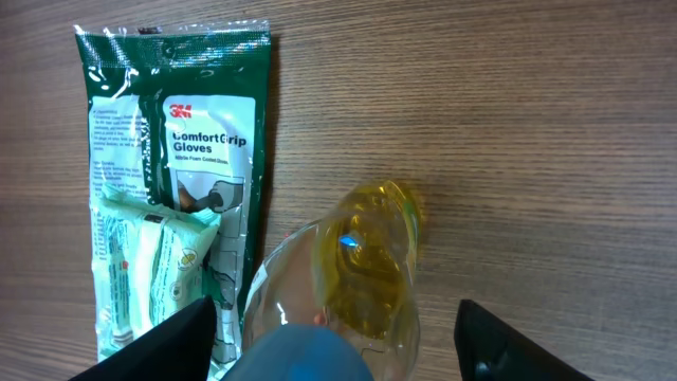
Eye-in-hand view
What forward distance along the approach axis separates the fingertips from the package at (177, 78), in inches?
6.0
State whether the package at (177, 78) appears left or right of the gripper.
left
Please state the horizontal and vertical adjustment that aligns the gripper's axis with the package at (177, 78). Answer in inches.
left by 4.0 / up by 1.8
